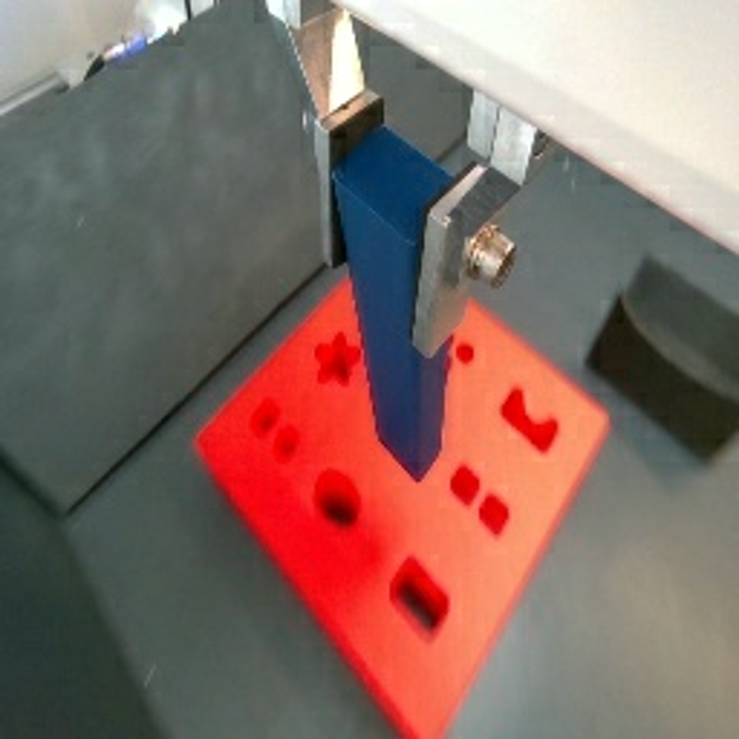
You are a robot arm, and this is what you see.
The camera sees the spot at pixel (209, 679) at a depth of 31.7 cm.
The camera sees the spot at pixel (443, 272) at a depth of 12.0 cm.
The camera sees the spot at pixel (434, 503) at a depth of 32.0 cm.
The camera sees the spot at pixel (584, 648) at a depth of 32.2 cm.
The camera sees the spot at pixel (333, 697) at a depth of 31.1 cm.
